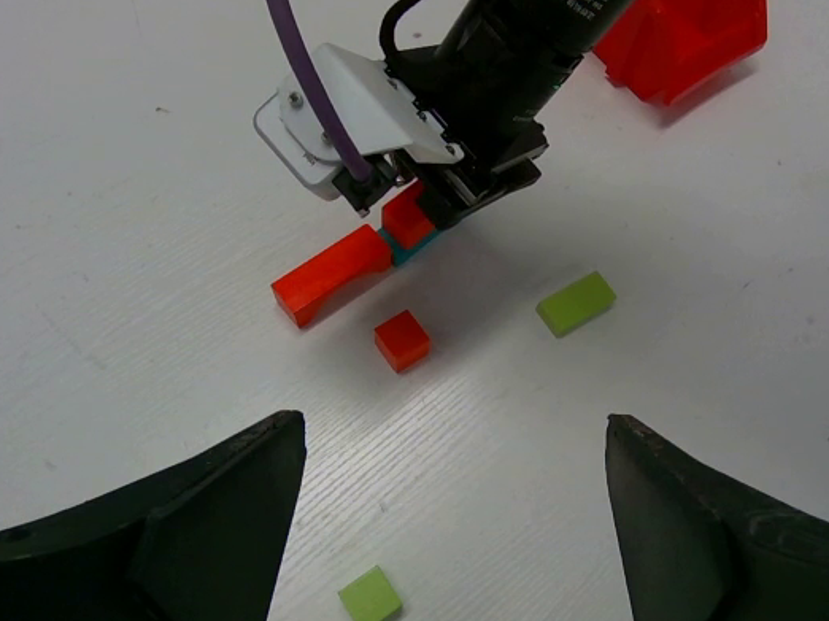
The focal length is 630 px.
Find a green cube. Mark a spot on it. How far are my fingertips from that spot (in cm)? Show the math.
Where the fingertips would meet: pixel (451, 427), depth ≈ 14.9 cm
Green cube: pixel (586, 296), depth ≈ 42.7 cm
Ahead = object depth - fingertip depth = 42.7 - 14.9 = 27.8 cm
Right of the fingertips ≈ 8.2 cm
Down from the fingertips ≈ -5.8 cm
Straight-line distance = sqrt(ahead^2 + right^2 + down^2) = sqrt(27.8^2 + 8.2^2 + (-5.8)^2) = 29.6 cm
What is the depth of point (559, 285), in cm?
43.7
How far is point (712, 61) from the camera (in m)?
0.481
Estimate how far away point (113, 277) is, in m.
0.397
